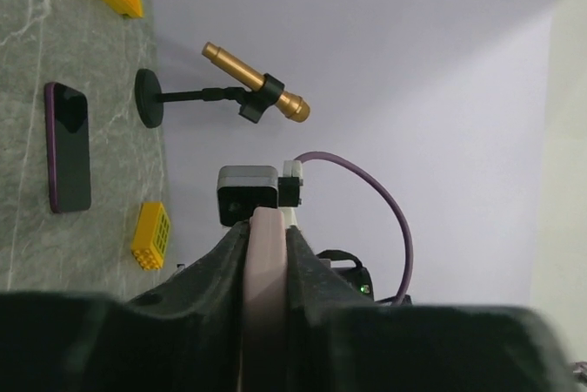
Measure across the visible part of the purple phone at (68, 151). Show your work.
Physical size ≈ 14.4 cm
Edge pixels: (65, 86), (71, 211)
Size in pixels = sqrt((71 - 65)^2 + (211 - 86)^2) = 125 px
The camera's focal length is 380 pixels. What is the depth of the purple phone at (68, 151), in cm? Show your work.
Depth = focal length * physical size / size in pixels = 380 * 14.4 / 125 = 43.8 cm
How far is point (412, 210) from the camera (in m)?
0.885
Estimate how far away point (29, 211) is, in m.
0.371
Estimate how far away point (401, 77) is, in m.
0.835
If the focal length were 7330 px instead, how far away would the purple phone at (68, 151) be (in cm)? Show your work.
Depth = focal length * physical size / size in pixels = 7330 * 14.4 / 125 = 844.4 cm
